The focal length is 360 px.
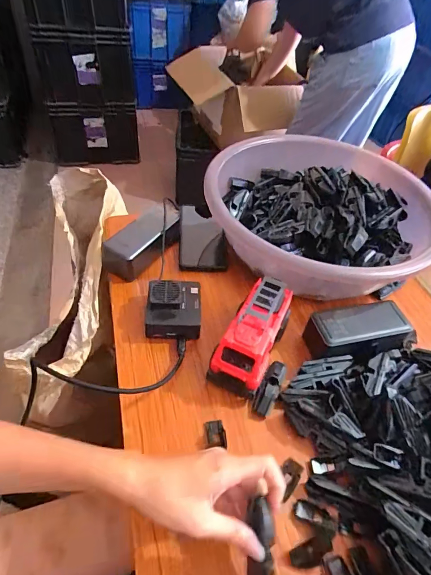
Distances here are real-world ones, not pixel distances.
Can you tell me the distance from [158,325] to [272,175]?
1.210 feet

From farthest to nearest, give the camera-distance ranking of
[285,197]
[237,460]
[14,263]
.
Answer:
[14,263], [285,197], [237,460]

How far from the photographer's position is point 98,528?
1.496ft

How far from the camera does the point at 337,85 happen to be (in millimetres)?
1138

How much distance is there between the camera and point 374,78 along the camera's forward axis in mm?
1092

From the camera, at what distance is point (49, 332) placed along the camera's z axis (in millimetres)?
480

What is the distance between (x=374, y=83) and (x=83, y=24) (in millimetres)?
1322

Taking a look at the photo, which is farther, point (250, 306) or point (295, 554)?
point (250, 306)

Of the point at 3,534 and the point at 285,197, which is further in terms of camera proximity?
the point at 285,197

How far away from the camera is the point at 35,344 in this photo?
467 millimetres

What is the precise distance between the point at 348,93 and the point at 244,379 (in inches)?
44.07

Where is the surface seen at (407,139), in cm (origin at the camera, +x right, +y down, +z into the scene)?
(50.6, -39.0, 92.2)

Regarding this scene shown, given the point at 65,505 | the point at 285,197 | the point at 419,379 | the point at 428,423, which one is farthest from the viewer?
the point at 285,197

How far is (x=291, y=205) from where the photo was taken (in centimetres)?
58.5

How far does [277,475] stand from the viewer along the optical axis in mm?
305

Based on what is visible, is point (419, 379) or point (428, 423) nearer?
point (428, 423)

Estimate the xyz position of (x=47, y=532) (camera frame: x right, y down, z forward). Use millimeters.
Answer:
(-200, 291, 451)

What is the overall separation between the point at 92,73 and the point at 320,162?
163.0 centimetres

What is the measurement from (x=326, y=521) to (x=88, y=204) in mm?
672

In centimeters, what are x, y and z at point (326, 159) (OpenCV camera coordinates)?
(21.3, -24.7, 68.0)

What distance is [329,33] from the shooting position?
1.110 m

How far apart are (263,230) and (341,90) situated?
2.884 feet

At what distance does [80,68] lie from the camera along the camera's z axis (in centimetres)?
174.9
